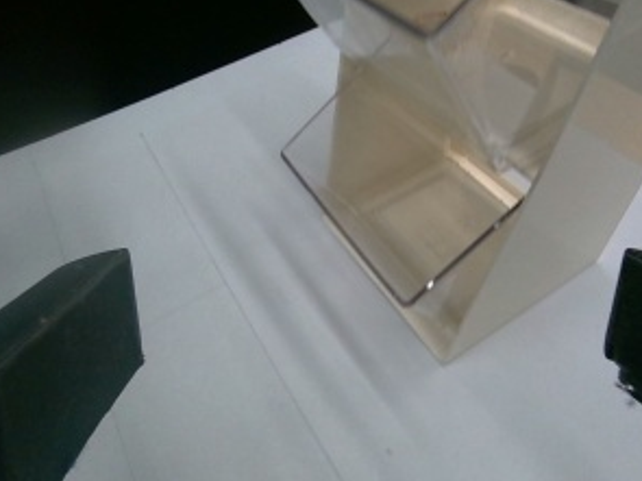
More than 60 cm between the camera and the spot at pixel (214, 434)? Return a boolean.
False
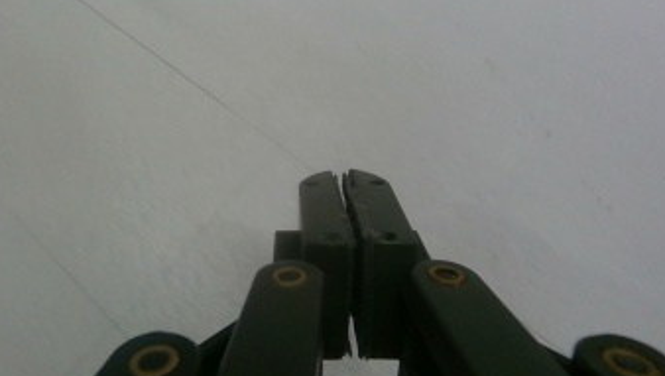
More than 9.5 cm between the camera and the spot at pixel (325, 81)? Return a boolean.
True
